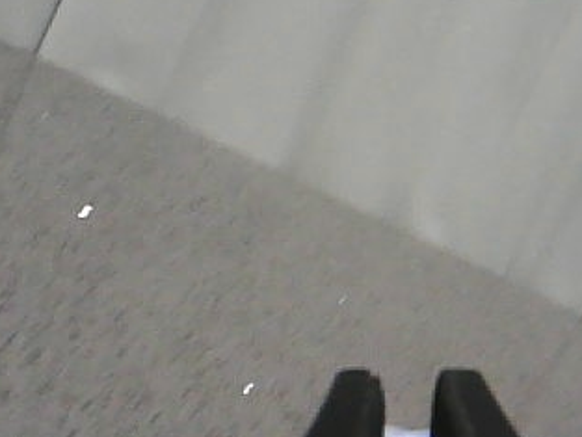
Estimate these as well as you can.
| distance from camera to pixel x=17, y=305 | 37.5 cm |
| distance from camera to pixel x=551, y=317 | 64.7 cm |
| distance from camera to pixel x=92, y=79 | 64.0 cm |
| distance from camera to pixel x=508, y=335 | 57.4 cm |
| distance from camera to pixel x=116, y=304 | 40.5 cm |
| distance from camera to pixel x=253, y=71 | 63.3 cm |
